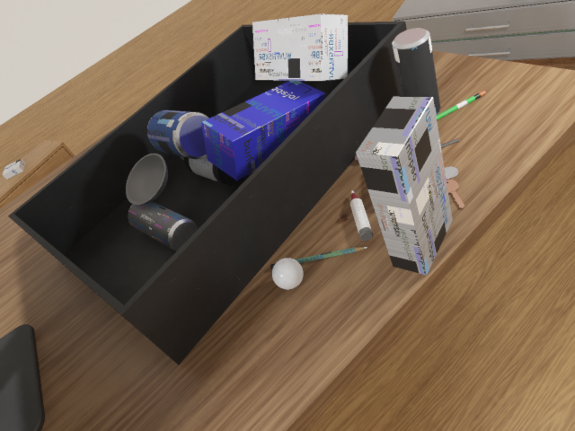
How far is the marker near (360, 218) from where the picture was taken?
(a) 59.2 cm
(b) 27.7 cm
(a) 59.2 cm
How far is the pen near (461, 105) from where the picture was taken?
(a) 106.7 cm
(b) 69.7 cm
(b) 69.7 cm
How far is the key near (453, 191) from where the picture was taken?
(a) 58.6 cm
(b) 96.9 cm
(a) 58.6 cm
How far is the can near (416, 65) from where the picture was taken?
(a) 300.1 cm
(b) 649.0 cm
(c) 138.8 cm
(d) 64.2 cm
(d) 64.2 cm
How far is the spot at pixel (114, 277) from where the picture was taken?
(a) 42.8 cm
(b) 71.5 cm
(b) 71.5 cm
